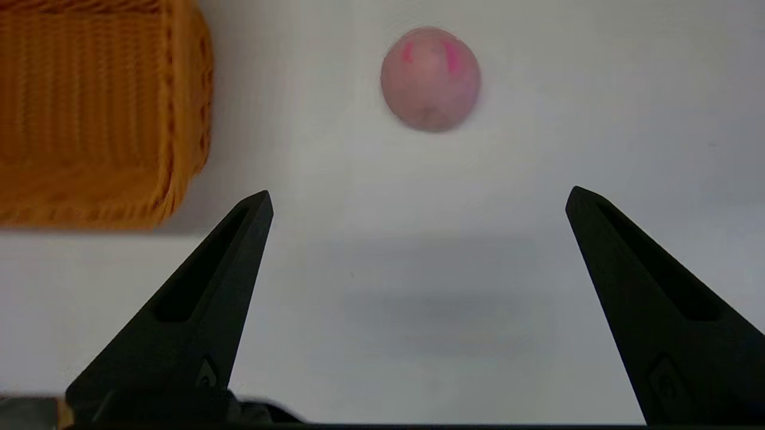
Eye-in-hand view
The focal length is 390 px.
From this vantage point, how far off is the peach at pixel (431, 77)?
24.6 centimeters
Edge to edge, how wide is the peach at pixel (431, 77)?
7.1 centimeters
